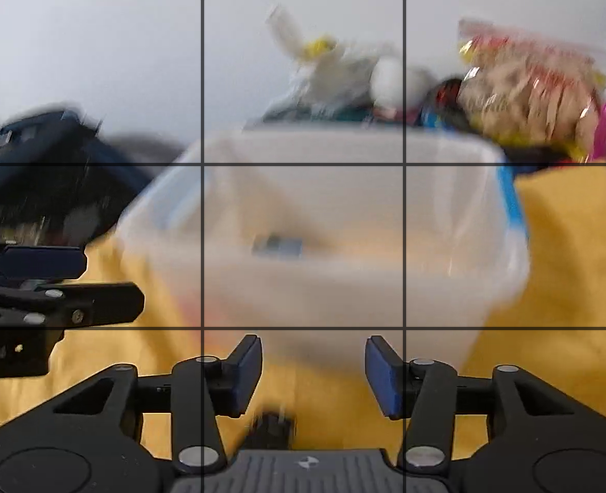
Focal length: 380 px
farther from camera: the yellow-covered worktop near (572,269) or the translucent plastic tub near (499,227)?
yellow-covered worktop
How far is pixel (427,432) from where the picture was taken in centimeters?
6.2
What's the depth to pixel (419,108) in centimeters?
56.5
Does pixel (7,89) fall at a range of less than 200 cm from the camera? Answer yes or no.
yes
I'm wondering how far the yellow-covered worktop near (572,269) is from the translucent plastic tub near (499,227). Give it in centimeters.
16.7
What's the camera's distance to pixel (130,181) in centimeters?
75.3
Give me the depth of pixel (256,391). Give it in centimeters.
28.4
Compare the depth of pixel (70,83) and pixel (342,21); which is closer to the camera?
pixel (342,21)
